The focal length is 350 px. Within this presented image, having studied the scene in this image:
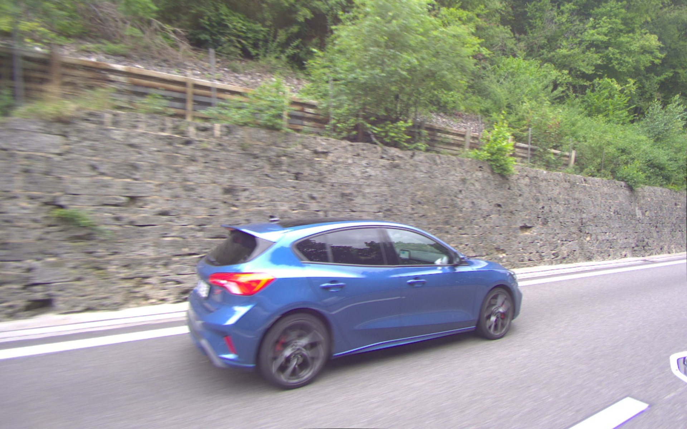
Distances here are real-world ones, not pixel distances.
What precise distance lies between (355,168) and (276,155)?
1.87 meters

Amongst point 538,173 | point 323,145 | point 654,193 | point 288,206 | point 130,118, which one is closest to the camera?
point 130,118

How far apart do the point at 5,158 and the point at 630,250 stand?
1882cm

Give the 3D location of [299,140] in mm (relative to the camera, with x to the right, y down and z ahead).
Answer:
(-975, -1531, 7335)

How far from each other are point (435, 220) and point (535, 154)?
265 inches

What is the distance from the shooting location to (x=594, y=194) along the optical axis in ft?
44.6

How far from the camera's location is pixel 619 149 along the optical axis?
1687cm

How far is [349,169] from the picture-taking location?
7.85 m

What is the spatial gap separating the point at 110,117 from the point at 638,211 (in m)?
19.3

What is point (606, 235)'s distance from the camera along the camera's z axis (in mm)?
13284

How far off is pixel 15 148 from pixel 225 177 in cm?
288

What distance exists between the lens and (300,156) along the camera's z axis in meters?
7.30

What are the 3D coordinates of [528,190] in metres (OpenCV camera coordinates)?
(5.87, -0.84, 11.35)

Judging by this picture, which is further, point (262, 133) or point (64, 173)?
point (262, 133)

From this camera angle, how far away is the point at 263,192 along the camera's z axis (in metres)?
6.74

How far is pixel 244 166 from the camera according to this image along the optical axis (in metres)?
6.64

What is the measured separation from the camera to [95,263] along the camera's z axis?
2.47 meters

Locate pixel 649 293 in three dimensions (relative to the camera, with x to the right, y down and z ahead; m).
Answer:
(6.11, 1.48, 7.10)

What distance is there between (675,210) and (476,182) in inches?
606

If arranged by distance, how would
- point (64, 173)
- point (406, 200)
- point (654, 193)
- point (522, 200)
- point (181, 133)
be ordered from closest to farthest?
point (64, 173) → point (181, 133) → point (406, 200) → point (522, 200) → point (654, 193)

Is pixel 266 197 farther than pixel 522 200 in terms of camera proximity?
No

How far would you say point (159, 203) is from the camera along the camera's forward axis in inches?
228

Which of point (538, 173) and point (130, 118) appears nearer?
point (130, 118)
